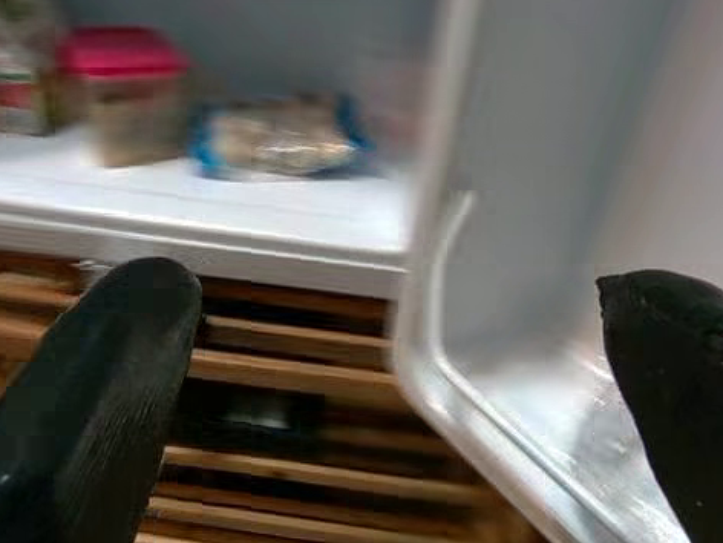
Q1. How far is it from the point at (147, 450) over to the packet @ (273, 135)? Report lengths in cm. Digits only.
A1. 37.0

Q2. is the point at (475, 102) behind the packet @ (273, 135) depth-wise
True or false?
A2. false

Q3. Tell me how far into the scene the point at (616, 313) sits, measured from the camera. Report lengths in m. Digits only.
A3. 0.097

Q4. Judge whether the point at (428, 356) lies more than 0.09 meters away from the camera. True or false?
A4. true

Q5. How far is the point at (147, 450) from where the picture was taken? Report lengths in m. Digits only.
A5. 0.080

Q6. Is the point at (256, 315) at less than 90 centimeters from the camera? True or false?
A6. true

